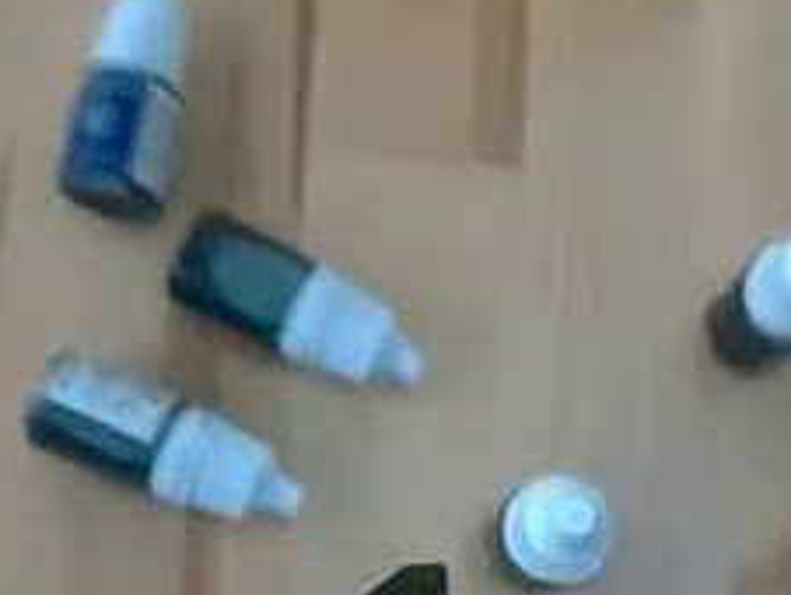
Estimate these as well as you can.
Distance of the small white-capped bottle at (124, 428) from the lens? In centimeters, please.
Somewhere near 19.2cm.

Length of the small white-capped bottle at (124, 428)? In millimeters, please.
About 48mm, I think.

